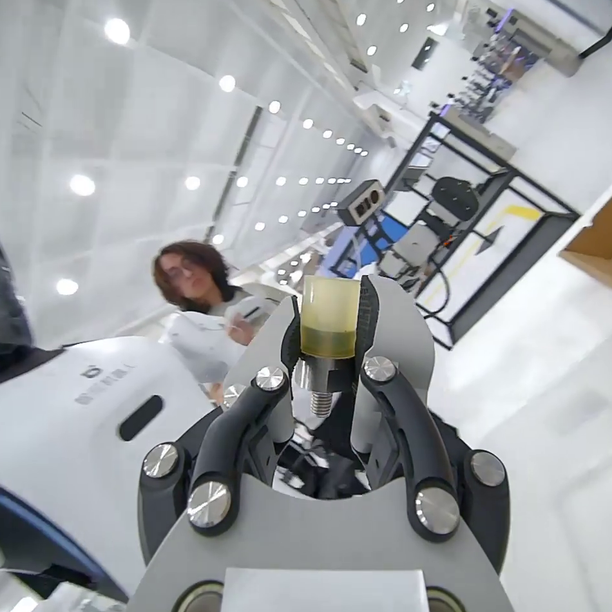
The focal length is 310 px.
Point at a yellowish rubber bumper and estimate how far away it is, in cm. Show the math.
Position in the image: (328, 322)
Edge pixels: (323, 358), (330, 278)
Size in pixels = √((330 - 323)² + (358 - 278)²) = 80 px
True size ≈ 3.0 cm
Depth = focal length × true size / size in pixels = 310 × 3.0 / 80 = 11.6 cm
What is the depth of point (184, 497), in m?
0.070
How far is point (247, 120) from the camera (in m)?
4.349
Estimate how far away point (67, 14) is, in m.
2.096
